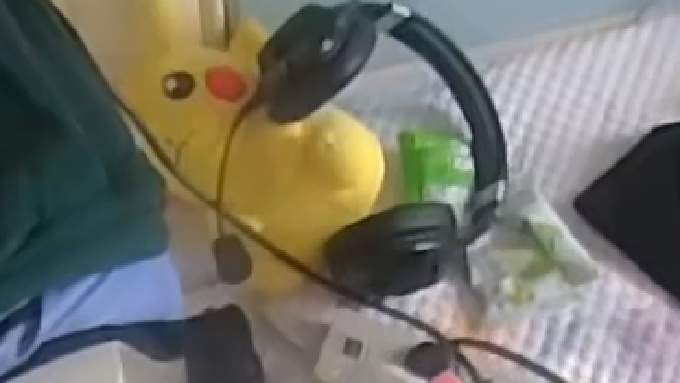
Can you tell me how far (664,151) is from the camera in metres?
1.043

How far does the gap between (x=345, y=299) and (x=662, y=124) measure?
0.321 meters

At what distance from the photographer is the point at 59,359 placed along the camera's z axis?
2.150 ft

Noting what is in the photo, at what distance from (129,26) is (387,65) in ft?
0.892

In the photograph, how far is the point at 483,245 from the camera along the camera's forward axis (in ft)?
3.225

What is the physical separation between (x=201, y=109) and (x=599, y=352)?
14.18 inches

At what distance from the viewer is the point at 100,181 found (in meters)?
0.681

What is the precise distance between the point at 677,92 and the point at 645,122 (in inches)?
1.82

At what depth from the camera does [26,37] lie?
73.3 cm

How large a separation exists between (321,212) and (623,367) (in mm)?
265

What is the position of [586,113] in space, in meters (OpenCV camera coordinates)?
(0.215, -0.068, 1.101)

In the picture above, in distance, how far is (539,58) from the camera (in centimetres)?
115.1

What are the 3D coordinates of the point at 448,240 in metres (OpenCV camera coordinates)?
(0.082, 0.037, 0.936)

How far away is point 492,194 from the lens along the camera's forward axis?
3.353 ft

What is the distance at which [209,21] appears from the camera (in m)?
0.999

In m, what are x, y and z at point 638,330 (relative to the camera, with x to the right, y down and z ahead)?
(0.233, 0.110, 0.977)

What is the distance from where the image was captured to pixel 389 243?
927 mm

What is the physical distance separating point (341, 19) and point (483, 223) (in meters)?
0.222
